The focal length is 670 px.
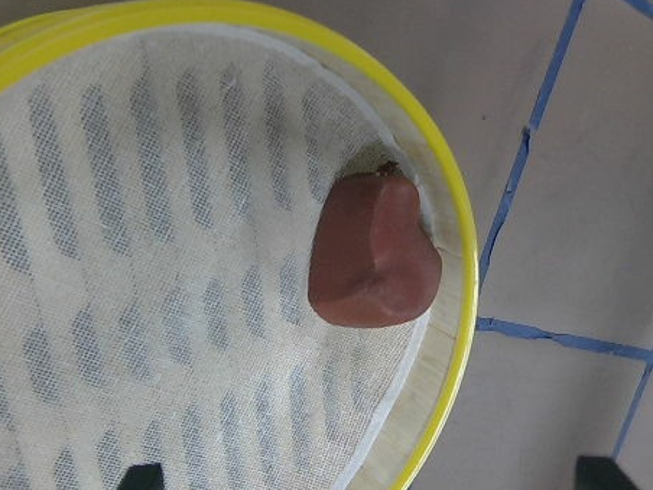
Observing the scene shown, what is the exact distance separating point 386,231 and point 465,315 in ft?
0.192

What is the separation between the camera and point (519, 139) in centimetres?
42.8

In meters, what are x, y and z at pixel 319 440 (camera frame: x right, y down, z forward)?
(-0.003, 0.085, 0.291)

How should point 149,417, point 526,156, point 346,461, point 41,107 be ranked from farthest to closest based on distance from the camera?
1. point 526,156
2. point 346,461
3. point 149,417
4. point 41,107

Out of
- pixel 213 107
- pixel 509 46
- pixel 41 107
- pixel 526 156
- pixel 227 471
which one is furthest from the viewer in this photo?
pixel 526 156

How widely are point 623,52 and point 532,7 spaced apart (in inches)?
3.74

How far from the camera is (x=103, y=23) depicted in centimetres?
17.7

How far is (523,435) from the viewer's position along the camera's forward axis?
0.516m

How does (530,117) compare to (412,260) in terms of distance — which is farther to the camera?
(530,117)

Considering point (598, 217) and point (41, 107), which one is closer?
point (41, 107)

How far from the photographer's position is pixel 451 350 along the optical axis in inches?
11.18

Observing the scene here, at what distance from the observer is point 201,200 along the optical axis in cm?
23.4

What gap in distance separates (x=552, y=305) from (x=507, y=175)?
0.117 metres

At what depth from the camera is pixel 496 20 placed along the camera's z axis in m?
0.391

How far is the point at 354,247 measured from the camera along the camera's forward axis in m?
0.250

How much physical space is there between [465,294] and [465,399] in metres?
0.215

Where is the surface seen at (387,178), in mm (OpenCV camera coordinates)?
(23, -25, 254)

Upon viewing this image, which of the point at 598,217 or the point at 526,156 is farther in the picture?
the point at 598,217

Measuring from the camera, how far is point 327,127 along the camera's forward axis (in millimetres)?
250

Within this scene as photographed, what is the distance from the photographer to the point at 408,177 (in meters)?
0.264

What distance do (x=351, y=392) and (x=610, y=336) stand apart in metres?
0.328

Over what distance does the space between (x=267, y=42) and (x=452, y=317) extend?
13.7 centimetres

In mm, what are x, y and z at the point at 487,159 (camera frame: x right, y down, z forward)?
(100, -53, 418)
